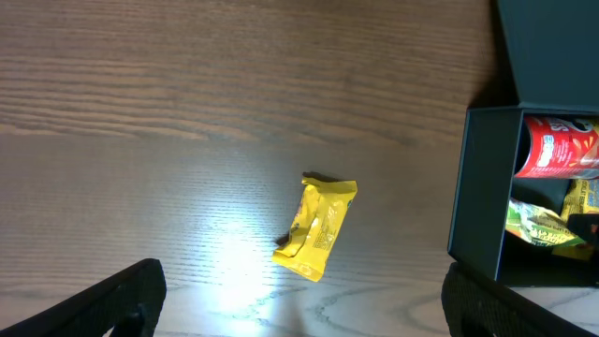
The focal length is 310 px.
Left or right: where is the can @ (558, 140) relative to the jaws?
Right, I think.
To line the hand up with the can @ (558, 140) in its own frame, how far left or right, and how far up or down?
It's 25.1cm to the right and 3.3cm down in the gripper's frame.
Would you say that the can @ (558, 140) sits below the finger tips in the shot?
No.
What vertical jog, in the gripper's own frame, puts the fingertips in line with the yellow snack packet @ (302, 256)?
Move the gripper 16.4cm down.
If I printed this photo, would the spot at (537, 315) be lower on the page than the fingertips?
Yes.
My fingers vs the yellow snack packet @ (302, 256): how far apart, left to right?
Maybe 0.1cm to the right.
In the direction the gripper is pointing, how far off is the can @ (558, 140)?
About 20.7cm.
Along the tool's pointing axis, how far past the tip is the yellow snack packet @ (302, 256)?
Around 19.2cm forward.
